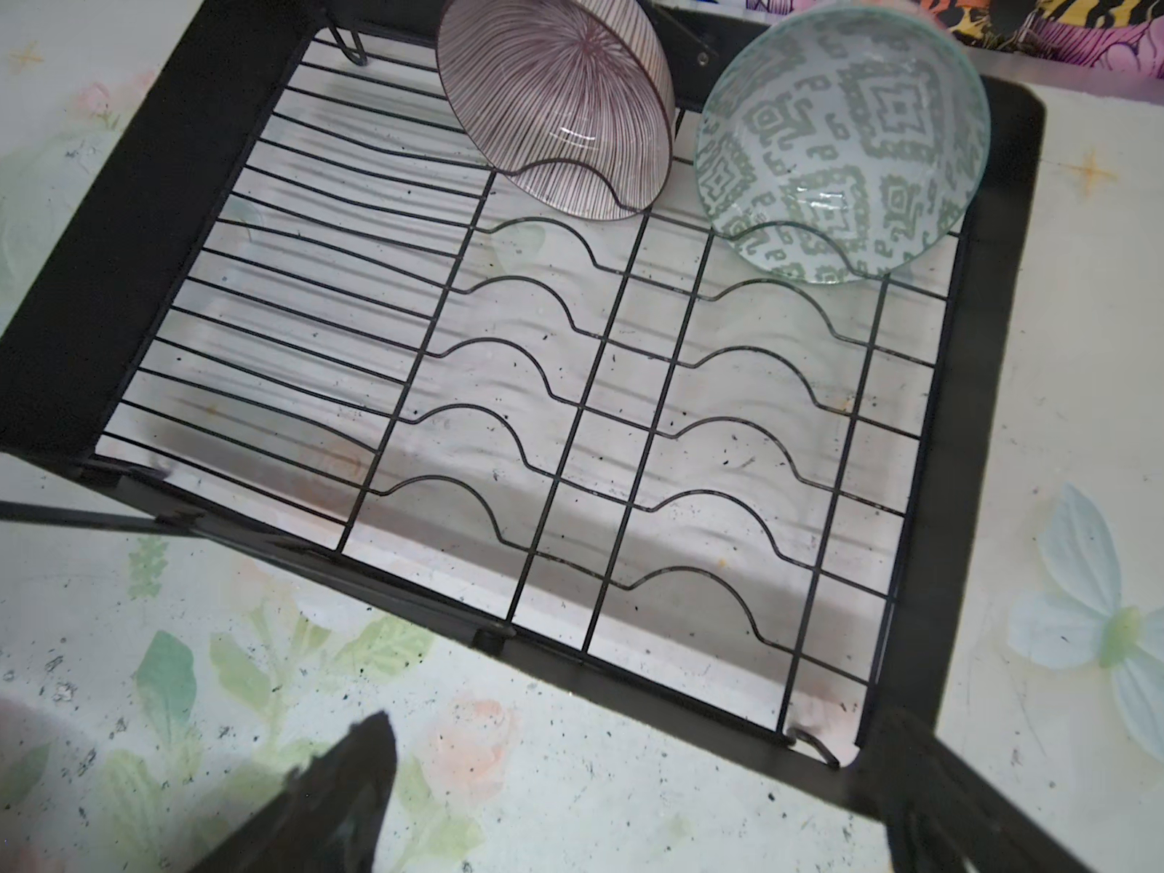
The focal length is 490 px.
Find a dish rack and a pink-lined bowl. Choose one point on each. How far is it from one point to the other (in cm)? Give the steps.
Dish rack: at (632, 459), depth: about 24.8 cm
Pink-lined bowl: at (555, 70), depth: about 25.0 cm
Gap across the image: about 19.1 cm
Depth gap = 25.0 - 24.8 = 0.2 cm
Total distance = sqrt(gap across the image^2 + depth gap^2) = sqrt(19.1^2 + 0.2^2) = 19.1 cm
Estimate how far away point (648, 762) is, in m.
0.231
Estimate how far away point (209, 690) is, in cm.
25.0
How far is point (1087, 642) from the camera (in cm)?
23.0
